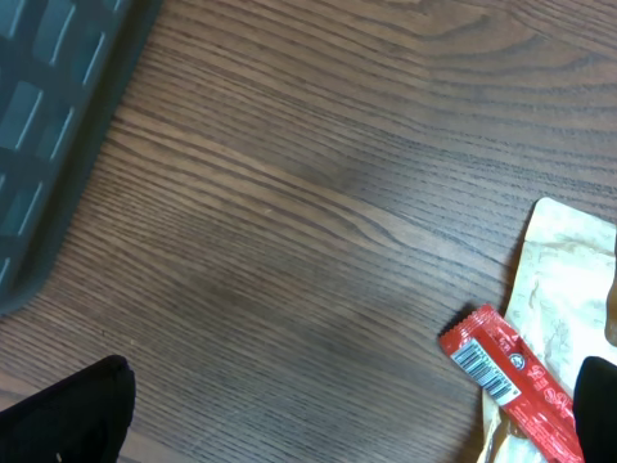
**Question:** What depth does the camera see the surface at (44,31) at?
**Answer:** Around 6.3 inches.

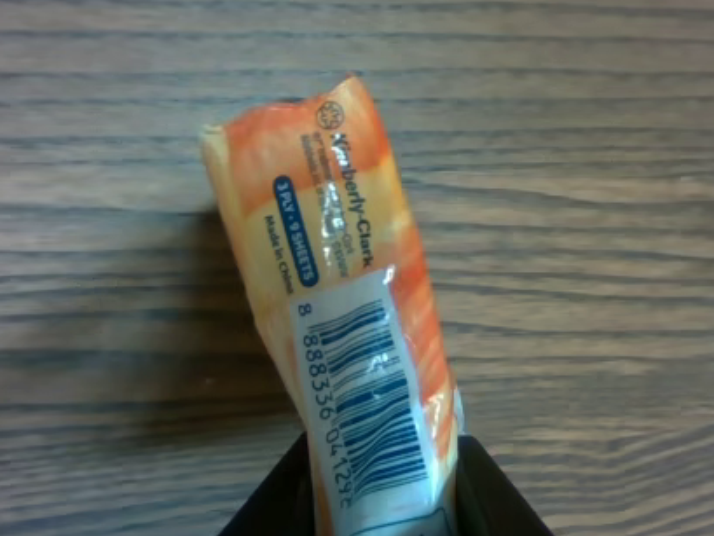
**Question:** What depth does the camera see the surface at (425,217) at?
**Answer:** Around 5.6 inches.

